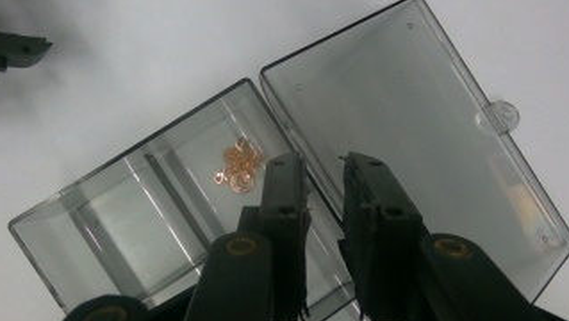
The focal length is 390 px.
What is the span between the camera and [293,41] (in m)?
0.229

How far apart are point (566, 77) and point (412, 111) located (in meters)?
0.106

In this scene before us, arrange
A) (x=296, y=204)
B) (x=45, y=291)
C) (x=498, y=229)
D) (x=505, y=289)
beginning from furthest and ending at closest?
(x=498, y=229)
(x=45, y=291)
(x=296, y=204)
(x=505, y=289)

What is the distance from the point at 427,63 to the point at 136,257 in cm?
20.4

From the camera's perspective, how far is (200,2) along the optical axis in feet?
0.737

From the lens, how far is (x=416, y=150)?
233 millimetres

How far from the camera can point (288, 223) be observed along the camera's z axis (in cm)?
7.7

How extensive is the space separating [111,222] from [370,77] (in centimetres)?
16.9

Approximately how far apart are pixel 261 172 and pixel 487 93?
149 millimetres

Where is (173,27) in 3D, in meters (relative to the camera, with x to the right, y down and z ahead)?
(-0.063, -0.076, 0.222)

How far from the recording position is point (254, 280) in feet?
0.206

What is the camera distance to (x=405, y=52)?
236mm

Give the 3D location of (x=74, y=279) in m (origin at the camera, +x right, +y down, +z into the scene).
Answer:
(-0.108, 0.061, 0.197)

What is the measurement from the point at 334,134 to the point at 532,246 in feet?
0.467

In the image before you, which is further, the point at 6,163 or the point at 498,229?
the point at 498,229

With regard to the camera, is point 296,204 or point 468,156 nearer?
point 296,204

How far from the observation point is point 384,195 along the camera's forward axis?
84 millimetres

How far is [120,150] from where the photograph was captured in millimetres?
215

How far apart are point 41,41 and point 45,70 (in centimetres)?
3.4

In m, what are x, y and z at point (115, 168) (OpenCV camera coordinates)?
(-0.080, 0.004, 0.184)

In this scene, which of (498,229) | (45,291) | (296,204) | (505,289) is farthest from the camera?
(498,229)

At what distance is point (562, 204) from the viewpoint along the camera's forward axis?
242 mm

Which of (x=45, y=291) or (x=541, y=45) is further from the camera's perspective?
(x=541, y=45)
